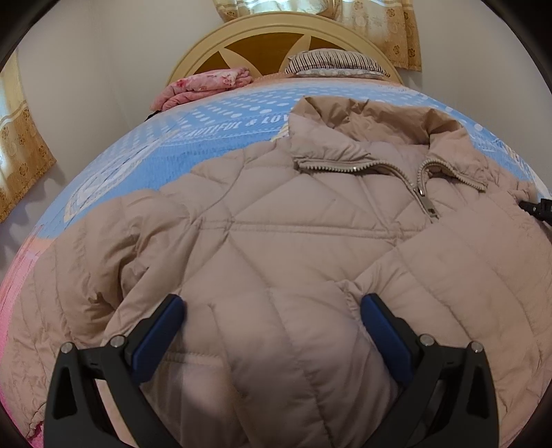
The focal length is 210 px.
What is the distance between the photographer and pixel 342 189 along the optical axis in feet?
0.53

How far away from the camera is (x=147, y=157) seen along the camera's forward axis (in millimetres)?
364

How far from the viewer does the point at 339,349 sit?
0.08m

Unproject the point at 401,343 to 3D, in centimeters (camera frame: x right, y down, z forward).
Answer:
(5.1, 4.2, 6.1)

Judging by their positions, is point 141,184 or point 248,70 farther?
point 248,70

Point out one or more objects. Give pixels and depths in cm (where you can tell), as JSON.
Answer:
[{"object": "cream headboard", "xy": [276, 38]}, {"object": "striped pillow", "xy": [331, 62], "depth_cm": 86.8}, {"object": "folded pink blanket", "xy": [204, 86], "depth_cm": 86.6}, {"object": "blue patterned cover", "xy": [193, 138], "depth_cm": 38.0}, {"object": "beige quilted puffer jacket", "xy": [293, 221], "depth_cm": 13.6}]

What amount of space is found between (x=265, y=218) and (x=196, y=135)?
355mm

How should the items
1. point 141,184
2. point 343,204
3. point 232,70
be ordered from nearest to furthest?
point 343,204 → point 141,184 → point 232,70

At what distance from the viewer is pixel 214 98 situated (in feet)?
2.53

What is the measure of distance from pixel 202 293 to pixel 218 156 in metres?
0.17

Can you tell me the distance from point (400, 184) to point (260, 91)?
0.76m

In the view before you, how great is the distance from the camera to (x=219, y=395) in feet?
0.23

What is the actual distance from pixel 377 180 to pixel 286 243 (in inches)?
4.38

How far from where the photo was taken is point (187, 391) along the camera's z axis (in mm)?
72

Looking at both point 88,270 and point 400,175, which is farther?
point 400,175

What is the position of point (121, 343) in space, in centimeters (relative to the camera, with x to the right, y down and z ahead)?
(-5.7, 4.2, 5.9)

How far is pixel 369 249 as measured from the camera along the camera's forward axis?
0.12 meters

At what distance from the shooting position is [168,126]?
546 mm
